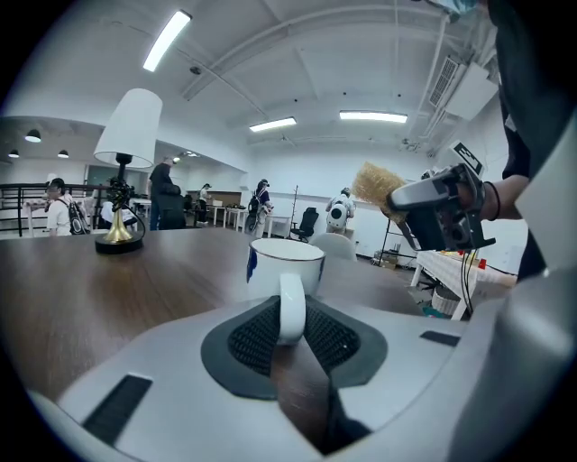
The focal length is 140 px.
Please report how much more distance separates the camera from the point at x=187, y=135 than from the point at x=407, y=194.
Roughly 2.42 m.
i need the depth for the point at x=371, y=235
Around 3.32 m.
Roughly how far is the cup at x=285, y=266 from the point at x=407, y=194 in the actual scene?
0.16 m
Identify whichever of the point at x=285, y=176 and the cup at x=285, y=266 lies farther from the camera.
It would be the point at x=285, y=176.
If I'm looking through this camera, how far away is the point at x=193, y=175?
About 5.89 m.
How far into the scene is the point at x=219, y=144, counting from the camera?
About 3.44 m from the camera.
